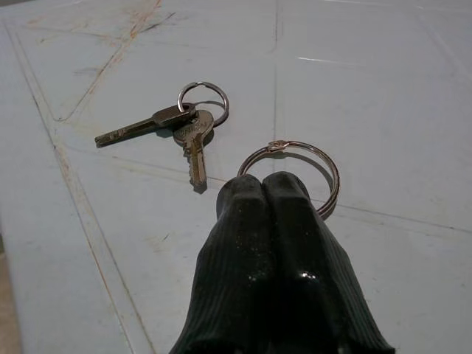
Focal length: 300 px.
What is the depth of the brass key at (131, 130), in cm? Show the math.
True size: about 4.7 cm
Edge pixels: (96, 142), (194, 109)
Size in the image = sqrt((194 - 96)^2 + (142 - 109)^2) = 103 px
Distance from the camera = focal length * true size / size in the image = 300 * 4.7 / 103 = 13.7 cm
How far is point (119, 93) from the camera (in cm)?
16.4
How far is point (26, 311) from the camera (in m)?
0.087
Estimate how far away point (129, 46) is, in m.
0.202
